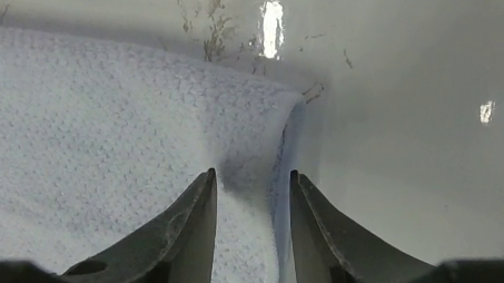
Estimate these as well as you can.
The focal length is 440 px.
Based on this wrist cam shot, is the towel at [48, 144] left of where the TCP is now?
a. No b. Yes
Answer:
b
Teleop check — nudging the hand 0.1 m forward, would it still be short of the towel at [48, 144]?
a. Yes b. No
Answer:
b
